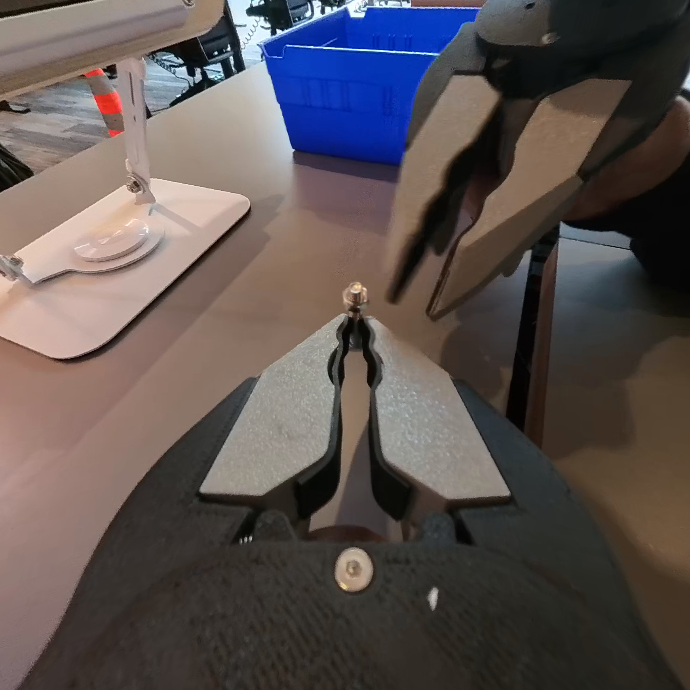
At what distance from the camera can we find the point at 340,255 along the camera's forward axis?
282 millimetres

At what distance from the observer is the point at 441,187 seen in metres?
0.120

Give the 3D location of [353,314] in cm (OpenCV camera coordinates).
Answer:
(0.4, -1.2, 12.9)

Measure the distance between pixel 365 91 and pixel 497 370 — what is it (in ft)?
1.004

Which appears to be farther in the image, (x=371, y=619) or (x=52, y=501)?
(x=52, y=501)

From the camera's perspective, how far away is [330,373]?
3.89 inches

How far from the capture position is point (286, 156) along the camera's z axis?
16.12 inches

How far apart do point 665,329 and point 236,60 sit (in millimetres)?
3658

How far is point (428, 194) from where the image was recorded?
121 mm

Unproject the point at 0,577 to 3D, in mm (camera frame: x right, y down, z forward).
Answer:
(-159, 108, 154)

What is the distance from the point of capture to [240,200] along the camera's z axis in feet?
1.121

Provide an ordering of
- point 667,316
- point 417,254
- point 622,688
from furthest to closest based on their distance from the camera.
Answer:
point 667,316 > point 417,254 > point 622,688

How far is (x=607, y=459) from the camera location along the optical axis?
0.535 ft

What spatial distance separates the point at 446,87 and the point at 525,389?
0.542 ft

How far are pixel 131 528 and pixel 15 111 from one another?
476.8 cm

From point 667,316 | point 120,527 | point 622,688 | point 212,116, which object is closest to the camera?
point 622,688

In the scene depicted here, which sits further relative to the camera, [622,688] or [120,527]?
[120,527]

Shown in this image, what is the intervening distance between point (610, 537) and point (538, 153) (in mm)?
169

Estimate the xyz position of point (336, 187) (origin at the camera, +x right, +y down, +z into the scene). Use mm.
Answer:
(-8, -174, 354)

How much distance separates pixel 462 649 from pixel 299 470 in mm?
40

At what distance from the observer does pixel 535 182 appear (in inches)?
4.17

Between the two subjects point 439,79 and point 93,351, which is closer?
point 439,79

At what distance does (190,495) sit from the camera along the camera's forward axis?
0.215ft
